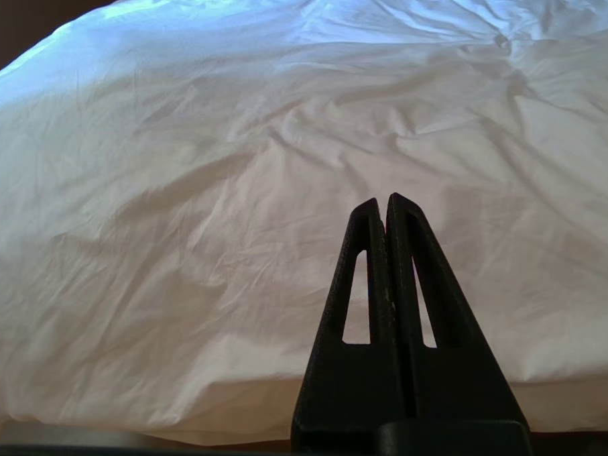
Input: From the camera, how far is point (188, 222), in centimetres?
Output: 36.6 cm.
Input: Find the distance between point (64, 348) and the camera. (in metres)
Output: 0.356 m.
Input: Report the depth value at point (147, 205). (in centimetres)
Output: 36.9 cm.
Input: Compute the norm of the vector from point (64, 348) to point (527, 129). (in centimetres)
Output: 43.4 cm.
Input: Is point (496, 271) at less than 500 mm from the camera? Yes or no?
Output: Yes.
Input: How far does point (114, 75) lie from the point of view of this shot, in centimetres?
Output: 49.6 cm.
